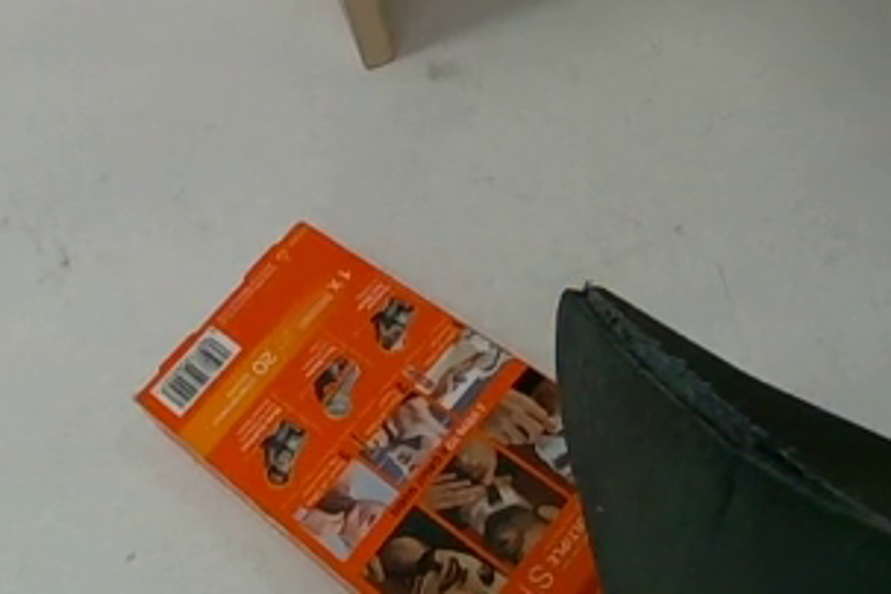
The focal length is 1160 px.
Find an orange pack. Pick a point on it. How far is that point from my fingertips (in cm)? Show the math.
Where the fingertips would meet: at (243, 305), depth ≈ 14.9 cm
Orange pack: at (395, 439), depth ≈ 40.4 cm
Ahead = object depth - fingertip depth = 40.4 - 14.9 = 25.5 cm
Right of the fingertips ≈ 4.5 cm
Down from the fingertips ≈ 7.6 cm
Straight-line distance = √(ahead² + right² + down²) = √(25.5² + 4.5² + 7.6²) = 27.0 cm
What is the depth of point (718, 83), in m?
0.49
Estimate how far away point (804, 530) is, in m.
0.08
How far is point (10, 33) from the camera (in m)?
0.63
